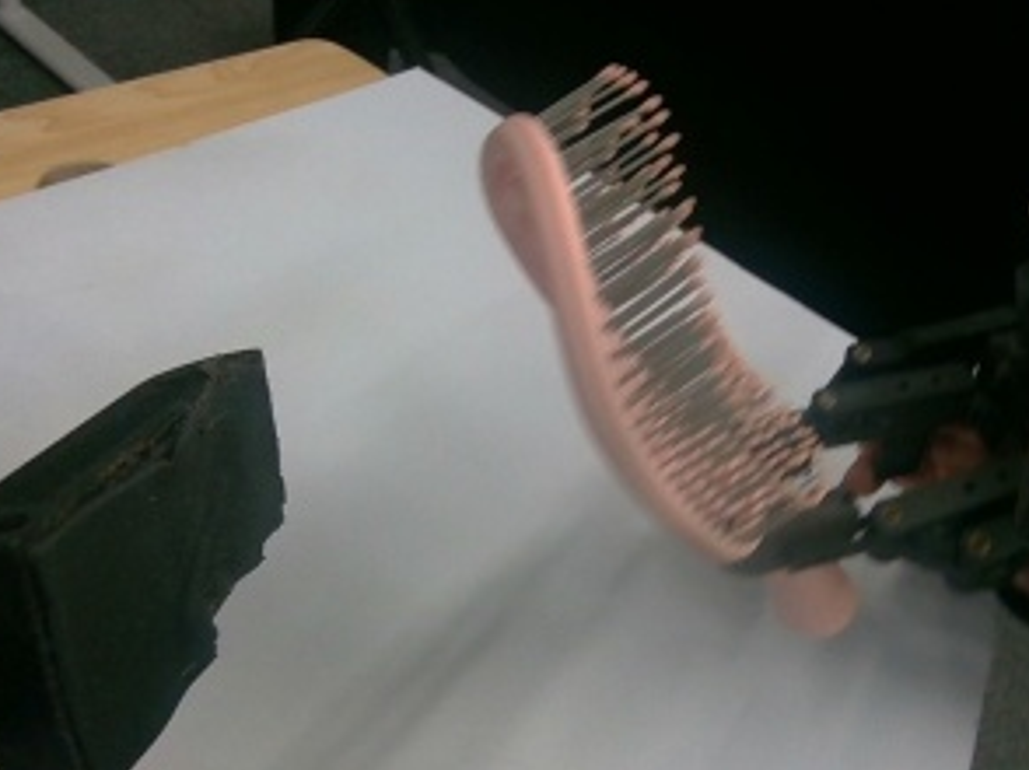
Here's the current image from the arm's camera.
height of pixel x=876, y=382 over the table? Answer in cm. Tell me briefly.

Pixel x=876, y=382 is 13.8 cm above the table.

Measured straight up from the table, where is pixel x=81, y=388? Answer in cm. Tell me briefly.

Pixel x=81, y=388 is 0.0 cm above the table.

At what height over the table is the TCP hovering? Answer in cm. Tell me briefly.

The tool tip's height over the table is 19.7 cm.

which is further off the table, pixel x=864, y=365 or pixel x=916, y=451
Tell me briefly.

Of pixel x=864, y=365 and pixel x=916, y=451, pixel x=864, y=365 is higher.

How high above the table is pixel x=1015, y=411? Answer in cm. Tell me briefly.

Relative to the table, the height of pixel x=1015, y=411 is 15.3 cm.

